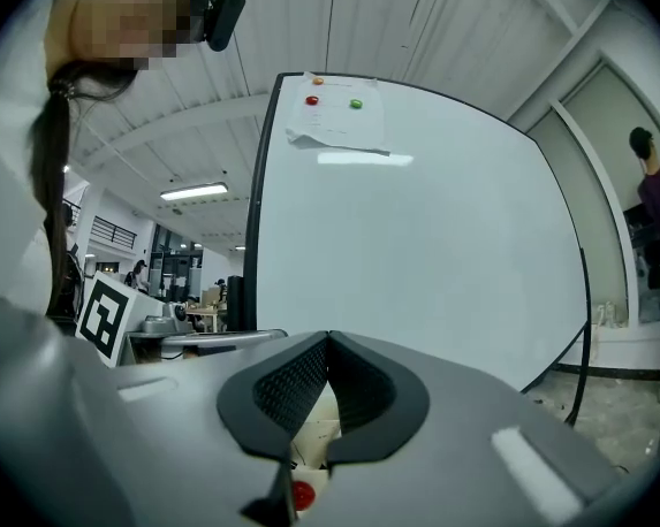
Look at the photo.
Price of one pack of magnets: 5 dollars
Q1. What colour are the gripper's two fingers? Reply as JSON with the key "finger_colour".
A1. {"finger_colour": "black"}

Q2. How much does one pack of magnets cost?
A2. 5 dollars

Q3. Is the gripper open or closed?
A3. The gripper is closed, with its fingertips together.

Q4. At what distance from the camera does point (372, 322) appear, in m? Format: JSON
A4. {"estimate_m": 0.232}

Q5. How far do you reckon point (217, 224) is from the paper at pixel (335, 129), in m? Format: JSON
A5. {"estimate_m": 3.497}

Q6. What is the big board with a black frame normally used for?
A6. It is normally used for writing and drawing on with erasable markers.

